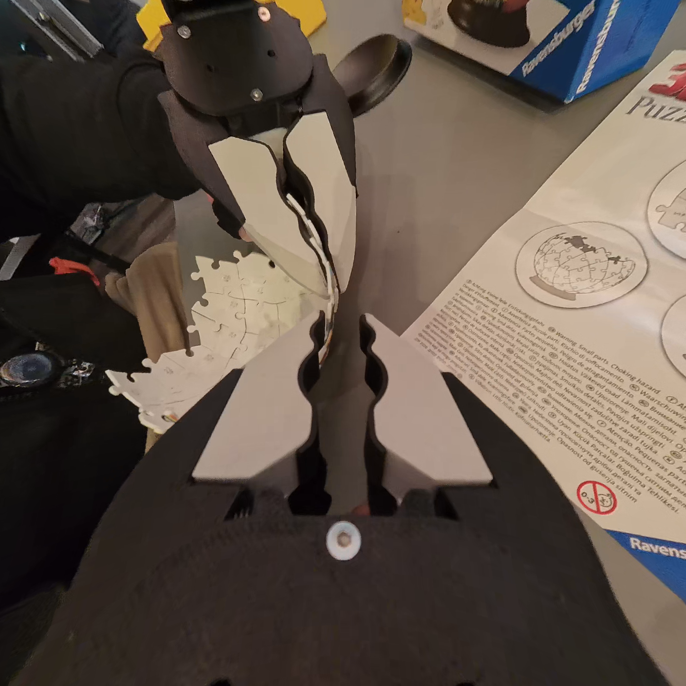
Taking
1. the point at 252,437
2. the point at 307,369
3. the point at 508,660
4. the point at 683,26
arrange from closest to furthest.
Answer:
the point at 508,660
the point at 252,437
the point at 307,369
the point at 683,26

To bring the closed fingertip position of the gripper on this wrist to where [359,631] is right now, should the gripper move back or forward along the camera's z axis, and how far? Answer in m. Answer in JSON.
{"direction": "back", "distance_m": 0.112}

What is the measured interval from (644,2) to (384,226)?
15.0cm

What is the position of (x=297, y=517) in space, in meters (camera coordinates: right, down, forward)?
(-0.008, 0.032, 0.053)

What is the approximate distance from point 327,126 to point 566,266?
14.1 centimetres

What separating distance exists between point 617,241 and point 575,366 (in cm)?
6.5

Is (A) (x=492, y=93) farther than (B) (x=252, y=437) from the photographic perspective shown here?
Yes

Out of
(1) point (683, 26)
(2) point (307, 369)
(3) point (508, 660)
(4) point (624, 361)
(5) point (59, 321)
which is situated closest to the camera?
(3) point (508, 660)

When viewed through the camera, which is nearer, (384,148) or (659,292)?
(659,292)

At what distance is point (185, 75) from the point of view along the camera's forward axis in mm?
137

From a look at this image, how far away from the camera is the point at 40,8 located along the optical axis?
1.098 metres

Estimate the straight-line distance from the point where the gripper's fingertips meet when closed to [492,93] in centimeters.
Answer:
19.6

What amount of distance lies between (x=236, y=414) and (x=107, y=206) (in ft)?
11.875

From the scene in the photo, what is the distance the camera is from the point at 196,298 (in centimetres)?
30.5

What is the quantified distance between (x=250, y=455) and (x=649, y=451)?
0.479 ft

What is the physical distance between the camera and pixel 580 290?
13.7cm

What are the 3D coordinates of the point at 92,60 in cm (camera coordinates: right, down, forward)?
(-108.1, -121.8, 124.0)

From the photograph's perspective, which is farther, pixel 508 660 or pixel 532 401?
pixel 532 401

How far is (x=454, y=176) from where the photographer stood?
0.194m

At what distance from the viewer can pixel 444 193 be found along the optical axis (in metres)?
0.195

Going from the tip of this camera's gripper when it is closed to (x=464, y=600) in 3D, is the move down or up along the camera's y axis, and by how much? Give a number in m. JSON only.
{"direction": "down", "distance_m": 0.053}

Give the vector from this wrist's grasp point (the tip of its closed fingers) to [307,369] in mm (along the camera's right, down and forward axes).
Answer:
(-13, 24, -55)

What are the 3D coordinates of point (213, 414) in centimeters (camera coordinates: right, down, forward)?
(-3.5, 2.0, 7.8)

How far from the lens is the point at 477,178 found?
0.186 meters

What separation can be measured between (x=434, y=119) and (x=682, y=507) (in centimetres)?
26.3

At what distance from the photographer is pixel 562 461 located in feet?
0.401

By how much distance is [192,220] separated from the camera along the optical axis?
36.4 cm
